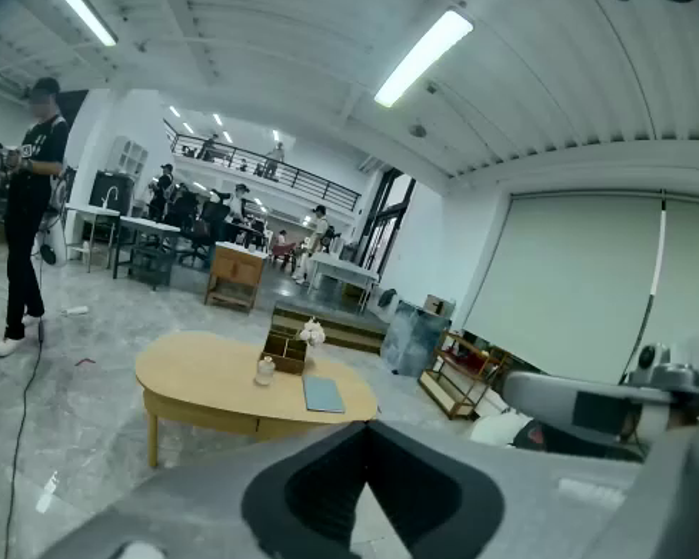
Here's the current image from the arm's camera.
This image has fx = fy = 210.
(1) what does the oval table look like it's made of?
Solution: light wood
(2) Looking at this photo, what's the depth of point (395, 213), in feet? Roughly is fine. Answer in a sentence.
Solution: Its depth is about 16 ft.
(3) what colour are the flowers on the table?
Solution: white
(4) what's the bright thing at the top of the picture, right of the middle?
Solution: it's a long ceiling light.
